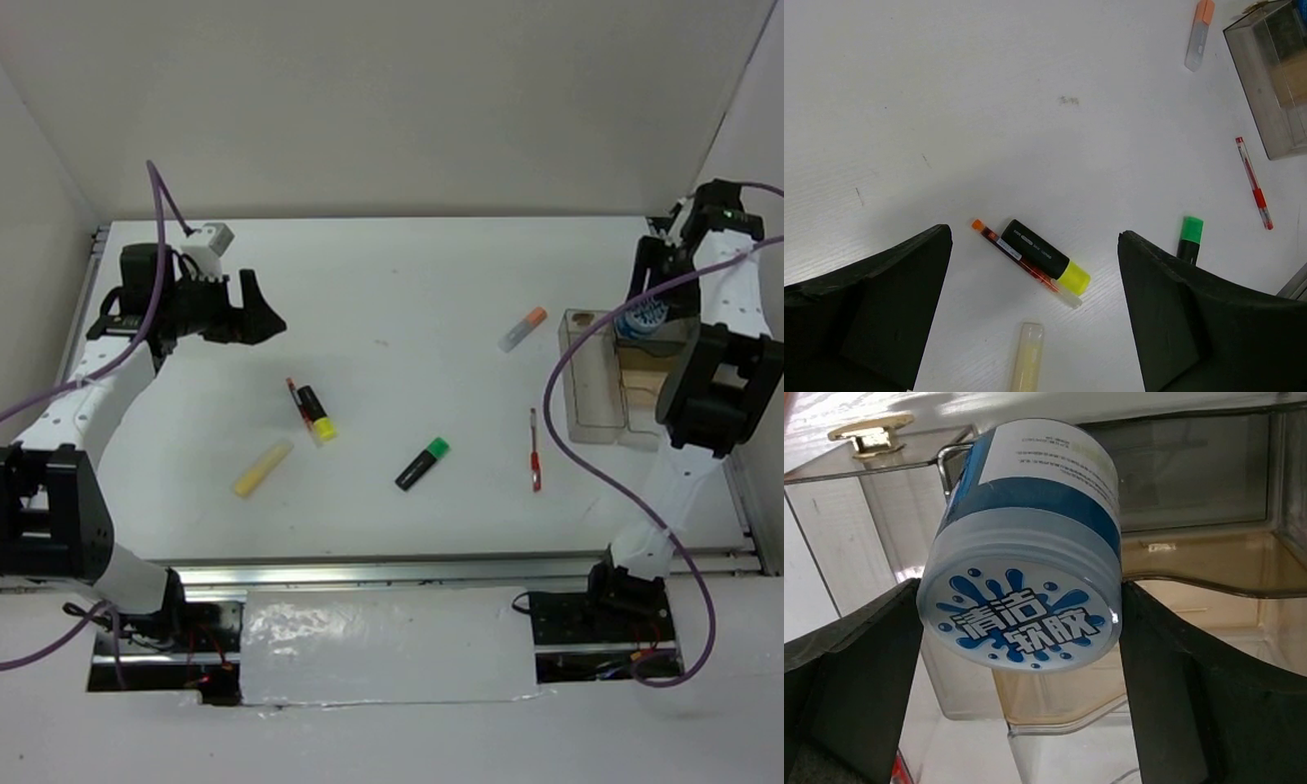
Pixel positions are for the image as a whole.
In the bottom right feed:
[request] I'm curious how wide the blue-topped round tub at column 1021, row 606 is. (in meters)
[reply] Roughly 0.057 meters.
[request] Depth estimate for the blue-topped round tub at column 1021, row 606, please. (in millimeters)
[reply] Estimated at 126 millimeters.
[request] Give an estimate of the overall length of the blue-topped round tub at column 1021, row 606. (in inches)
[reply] It's about 3.4 inches long.
